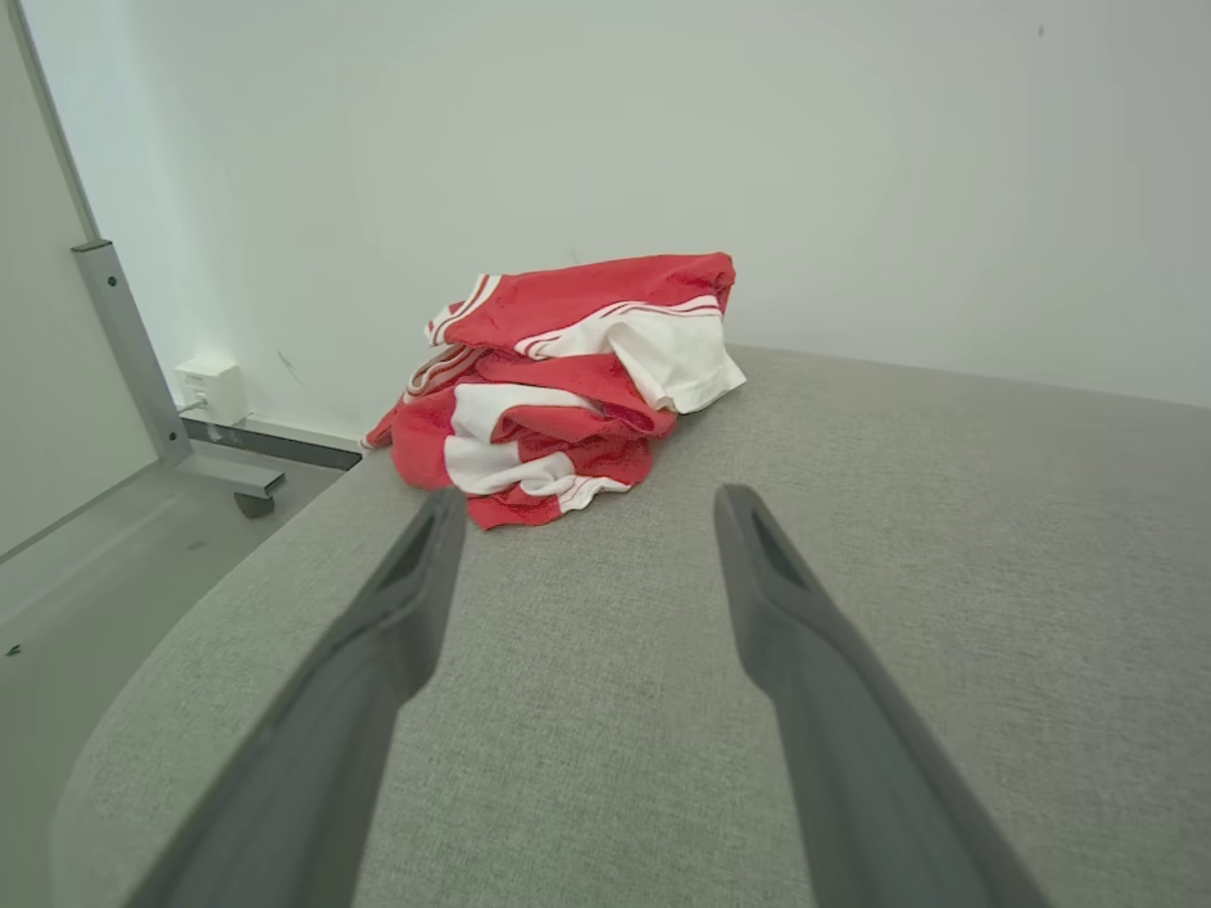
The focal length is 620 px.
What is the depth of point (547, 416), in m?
0.30
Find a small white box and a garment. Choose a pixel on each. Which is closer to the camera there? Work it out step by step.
Small white box: pixel (208, 376), depth ≈ 88.7 cm
Garment: pixel (585, 357), depth ≈ 34.0 cm
Depths: 34.0 < 88.7
Closer to the camera: garment
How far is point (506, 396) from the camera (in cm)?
30.2
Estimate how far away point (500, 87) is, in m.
0.63
